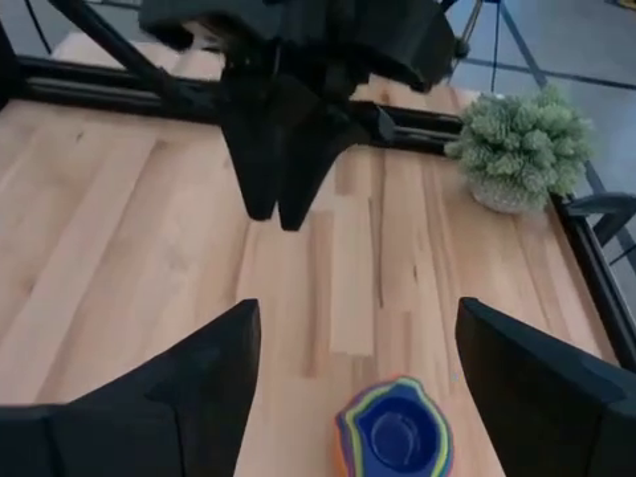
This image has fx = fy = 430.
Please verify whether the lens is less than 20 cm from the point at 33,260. no
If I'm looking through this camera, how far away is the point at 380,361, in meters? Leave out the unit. 0.393
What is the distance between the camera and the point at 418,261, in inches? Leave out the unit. 18.6
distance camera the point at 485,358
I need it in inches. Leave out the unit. 3.5
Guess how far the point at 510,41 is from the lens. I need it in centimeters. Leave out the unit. 314.1
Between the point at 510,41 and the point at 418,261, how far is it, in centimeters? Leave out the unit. 332.5
